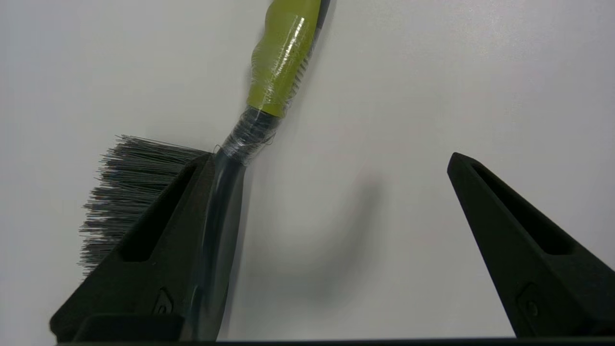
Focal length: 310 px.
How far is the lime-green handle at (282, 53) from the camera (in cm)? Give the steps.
True size ≈ 2.7 cm
Opposite edges: (255, 46), (307, 60)
Size in the image = √((307 - 255)² + (60 - 46)²) = 54 px
Depth = focal length · true size / size in the image = 310 · 2.7 / 54 = 15.5 cm
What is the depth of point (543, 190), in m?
0.180
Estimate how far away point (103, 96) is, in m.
0.203
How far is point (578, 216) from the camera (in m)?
0.180
